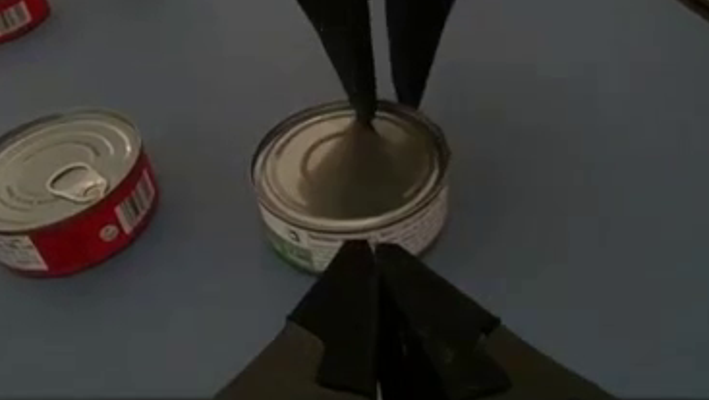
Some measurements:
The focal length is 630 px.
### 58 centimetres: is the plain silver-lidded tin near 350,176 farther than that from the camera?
No.

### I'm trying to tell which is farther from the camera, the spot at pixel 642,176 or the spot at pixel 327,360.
The spot at pixel 642,176.

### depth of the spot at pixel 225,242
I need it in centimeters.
28.8 centimetres.

